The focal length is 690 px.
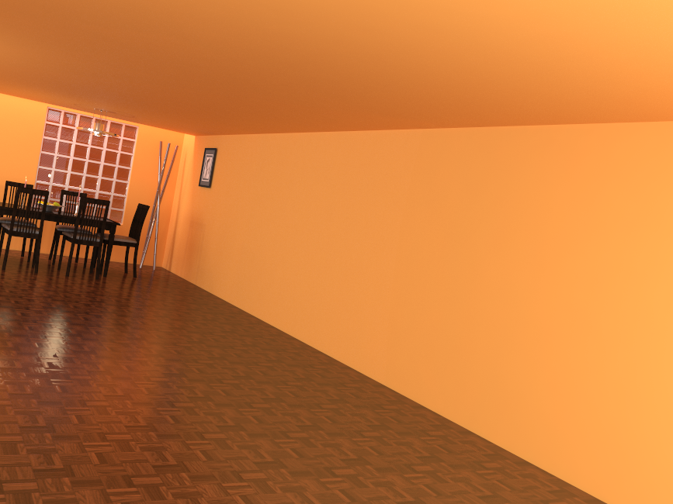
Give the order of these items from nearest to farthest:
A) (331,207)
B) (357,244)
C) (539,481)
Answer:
(539,481), (357,244), (331,207)

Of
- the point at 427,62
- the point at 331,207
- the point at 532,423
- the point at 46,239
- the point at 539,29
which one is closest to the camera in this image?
the point at 539,29

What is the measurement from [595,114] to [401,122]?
1503 mm

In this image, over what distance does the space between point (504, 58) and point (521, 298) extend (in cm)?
155

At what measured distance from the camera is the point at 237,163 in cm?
716

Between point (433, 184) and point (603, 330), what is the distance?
5.06 ft

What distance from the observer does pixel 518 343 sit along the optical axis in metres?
3.65

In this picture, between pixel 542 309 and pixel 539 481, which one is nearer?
pixel 539 481

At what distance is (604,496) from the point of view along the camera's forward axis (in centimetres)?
312

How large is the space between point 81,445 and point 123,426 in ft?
0.95

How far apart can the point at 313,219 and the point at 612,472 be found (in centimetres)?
317

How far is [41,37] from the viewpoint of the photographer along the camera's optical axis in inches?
143

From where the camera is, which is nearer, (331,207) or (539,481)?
(539,481)

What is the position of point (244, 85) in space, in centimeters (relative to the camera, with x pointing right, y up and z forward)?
(-54, 99, 405)

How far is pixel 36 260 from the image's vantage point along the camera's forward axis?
655cm

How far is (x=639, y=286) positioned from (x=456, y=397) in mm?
1299

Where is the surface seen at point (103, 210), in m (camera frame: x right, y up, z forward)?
(-2.87, 0.51, 8.41)

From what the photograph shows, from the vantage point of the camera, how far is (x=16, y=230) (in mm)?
6446

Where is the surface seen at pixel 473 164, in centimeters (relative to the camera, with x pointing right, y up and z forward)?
(81, 52, 410)

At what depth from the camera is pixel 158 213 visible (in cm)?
843

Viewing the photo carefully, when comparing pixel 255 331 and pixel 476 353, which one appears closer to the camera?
pixel 476 353

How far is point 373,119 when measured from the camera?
178 inches

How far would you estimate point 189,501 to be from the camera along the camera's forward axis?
2.36m
